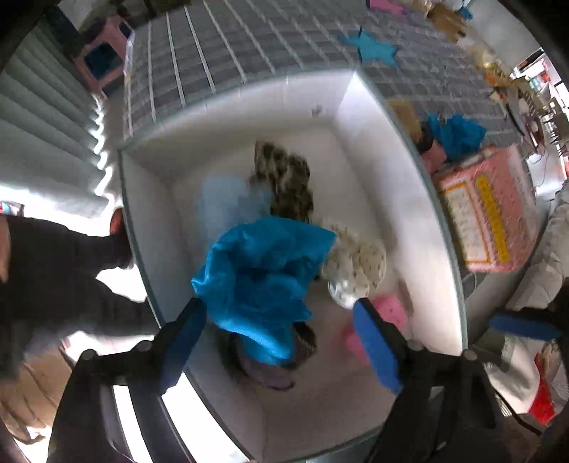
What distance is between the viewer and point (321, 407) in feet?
0.544

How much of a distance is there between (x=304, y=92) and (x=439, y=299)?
216 millimetres

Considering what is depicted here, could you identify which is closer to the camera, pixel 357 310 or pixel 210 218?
pixel 357 310

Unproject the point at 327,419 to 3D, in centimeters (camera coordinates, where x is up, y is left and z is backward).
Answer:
(-15.8, -4.3, -14.5)

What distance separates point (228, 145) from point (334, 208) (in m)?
0.123

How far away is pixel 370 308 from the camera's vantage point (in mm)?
93

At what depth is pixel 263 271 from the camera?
0.114m

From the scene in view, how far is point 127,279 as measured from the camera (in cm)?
74.1

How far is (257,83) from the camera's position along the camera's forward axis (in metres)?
0.130

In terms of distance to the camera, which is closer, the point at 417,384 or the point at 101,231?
the point at 417,384

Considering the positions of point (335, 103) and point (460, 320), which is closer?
point (460, 320)

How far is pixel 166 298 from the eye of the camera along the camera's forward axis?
0.126 metres

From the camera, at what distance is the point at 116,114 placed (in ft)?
2.544

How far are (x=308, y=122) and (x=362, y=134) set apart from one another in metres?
0.060

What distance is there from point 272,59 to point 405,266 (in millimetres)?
323

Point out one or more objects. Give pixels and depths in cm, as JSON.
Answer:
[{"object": "white box", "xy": [384, 150], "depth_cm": 15.9}]

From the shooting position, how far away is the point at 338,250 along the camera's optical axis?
170mm

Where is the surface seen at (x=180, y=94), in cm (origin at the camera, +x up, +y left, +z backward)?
(20.1, 13.5, -22.5)
